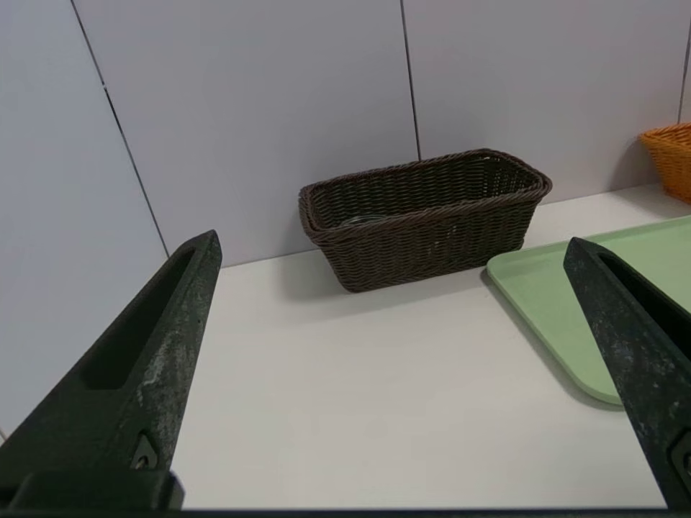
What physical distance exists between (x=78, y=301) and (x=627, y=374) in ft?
1.605

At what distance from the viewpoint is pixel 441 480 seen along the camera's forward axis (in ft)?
1.041

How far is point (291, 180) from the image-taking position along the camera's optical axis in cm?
68.6

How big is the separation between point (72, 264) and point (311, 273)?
296 millimetres

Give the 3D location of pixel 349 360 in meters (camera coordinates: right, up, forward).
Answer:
(0.004, -0.101, 0.460)

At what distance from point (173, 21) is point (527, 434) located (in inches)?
24.07

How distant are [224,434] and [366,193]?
393 millimetres

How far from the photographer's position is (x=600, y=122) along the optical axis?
2.228ft

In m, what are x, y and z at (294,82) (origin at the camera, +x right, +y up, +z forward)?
(-0.069, 0.239, 0.629)

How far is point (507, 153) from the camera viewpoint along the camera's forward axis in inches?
27.12

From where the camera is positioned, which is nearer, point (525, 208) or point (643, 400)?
point (643, 400)

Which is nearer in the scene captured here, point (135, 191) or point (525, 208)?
point (525, 208)

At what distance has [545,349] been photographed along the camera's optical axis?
419mm

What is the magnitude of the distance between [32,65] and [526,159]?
0.628 metres

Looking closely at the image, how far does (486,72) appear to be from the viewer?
641mm

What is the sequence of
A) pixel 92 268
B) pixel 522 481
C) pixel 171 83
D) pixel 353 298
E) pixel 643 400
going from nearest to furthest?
pixel 643 400
pixel 522 481
pixel 92 268
pixel 353 298
pixel 171 83

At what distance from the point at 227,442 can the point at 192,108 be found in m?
0.447

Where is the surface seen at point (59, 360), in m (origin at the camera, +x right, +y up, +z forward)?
(-0.253, -0.089, 0.412)

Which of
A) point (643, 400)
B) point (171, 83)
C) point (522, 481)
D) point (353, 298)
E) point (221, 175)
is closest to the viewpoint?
point (643, 400)

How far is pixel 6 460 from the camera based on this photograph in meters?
0.061

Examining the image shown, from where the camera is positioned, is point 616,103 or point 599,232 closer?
point 599,232

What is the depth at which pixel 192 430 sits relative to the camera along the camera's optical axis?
1.355ft

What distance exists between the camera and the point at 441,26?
0.612 metres
